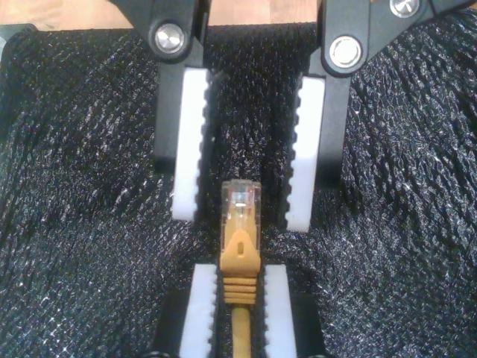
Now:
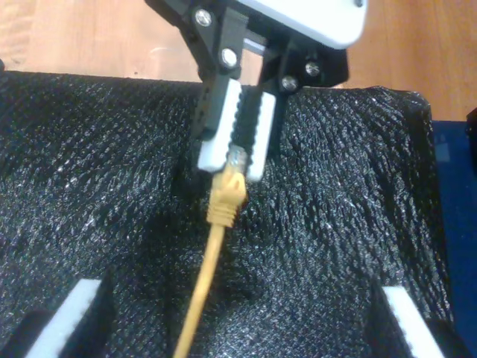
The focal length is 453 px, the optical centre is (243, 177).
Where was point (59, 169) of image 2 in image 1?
[88, 135]
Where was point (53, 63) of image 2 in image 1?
[87, 24]
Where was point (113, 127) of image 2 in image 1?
[143, 84]
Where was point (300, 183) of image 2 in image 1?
[368, 136]
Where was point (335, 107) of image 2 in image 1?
[410, 38]
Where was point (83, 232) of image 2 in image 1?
[116, 204]
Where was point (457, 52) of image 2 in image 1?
out of view
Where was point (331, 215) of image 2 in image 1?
[409, 173]
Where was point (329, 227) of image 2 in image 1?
[408, 188]
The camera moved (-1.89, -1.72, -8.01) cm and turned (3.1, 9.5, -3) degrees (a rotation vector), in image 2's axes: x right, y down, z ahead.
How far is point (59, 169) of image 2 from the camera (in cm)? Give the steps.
In image 1: (88, 135)
Lens distortion: small
Without the rotation = (88, 135) rotated by (-3.1, -9.5, 3) degrees = (1, 147)
Parallax in x = 1 − 59 = -58 px
Pixels from centre = 1 − 243 = -242 px
Depth = (focal length × move right − pixels from centre × move ahead) ÷ parallax = (453 × (-1.89) − (-242) × (-8.01)) ÷ (-58) = (-856.17 − 1938.42) ÷ (-58) = -2794.59 ÷ (-58) = 48.2 cm
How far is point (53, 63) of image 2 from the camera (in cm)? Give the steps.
In image 1: (87, 24)
Lens distortion: small
Without the rotation = (87, 24) rotated by (-3.1, -9.5, 3) degrees = (9, 30)
Parallax in x = 9 − 53 = -44 px
Pixels from centre = 9 − 243 = -234 px
Depth = (focal length × move right − pixels from centre × move ahead) ÷ parallax = (453 × (-1.89) − (-234) × (-8.01)) ÷ (-44) = (-856.17 − 1874.34) ÷ (-44) = -2730.51 ÷ (-44) = 62.1 cm
